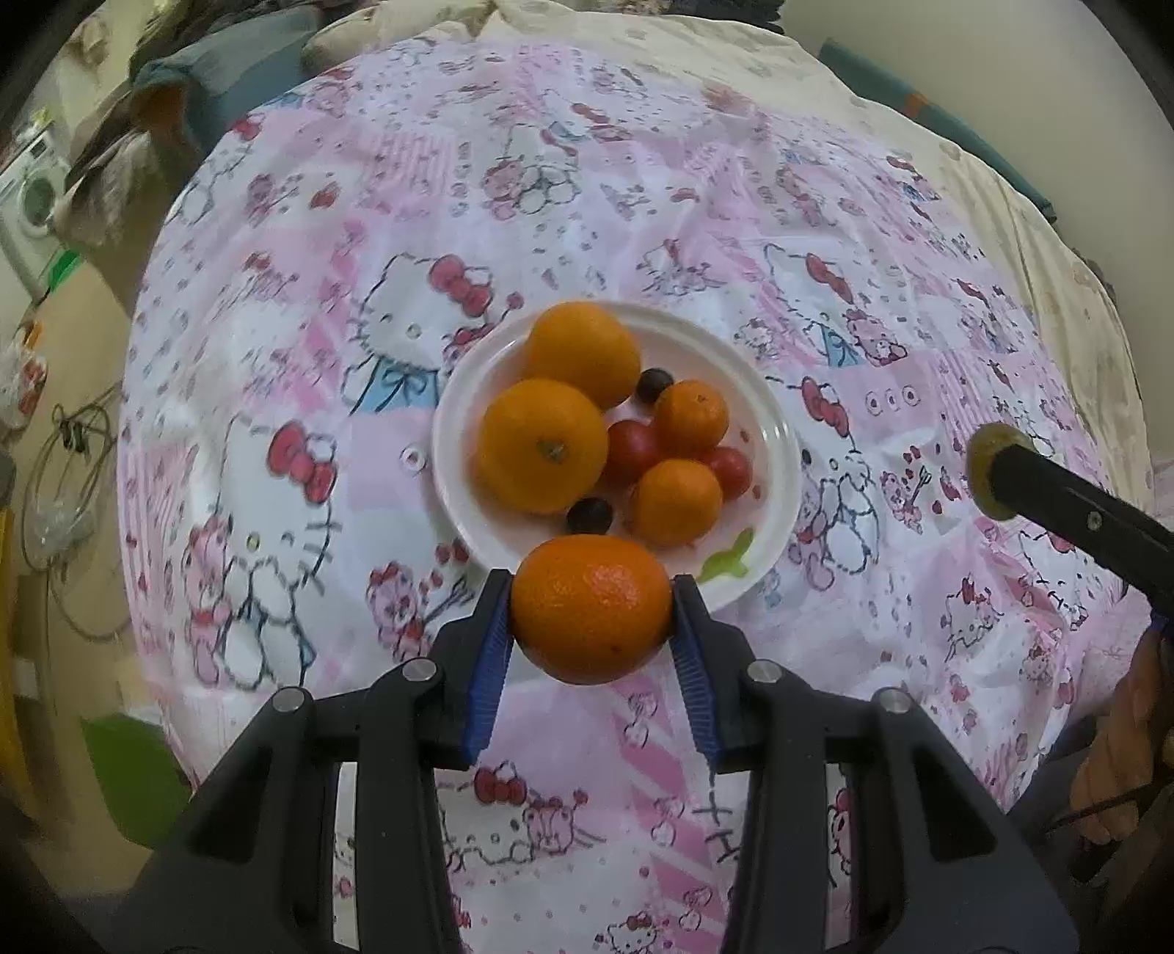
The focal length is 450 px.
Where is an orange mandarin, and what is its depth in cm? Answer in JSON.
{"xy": [591, 618], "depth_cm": 9.6}
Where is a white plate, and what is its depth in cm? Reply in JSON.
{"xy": [771, 434], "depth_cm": 25.2}
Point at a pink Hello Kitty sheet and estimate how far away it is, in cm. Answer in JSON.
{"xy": [294, 412], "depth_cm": 20.3}
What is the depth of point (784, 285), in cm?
32.9
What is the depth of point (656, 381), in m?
0.265
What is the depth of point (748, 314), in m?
0.304
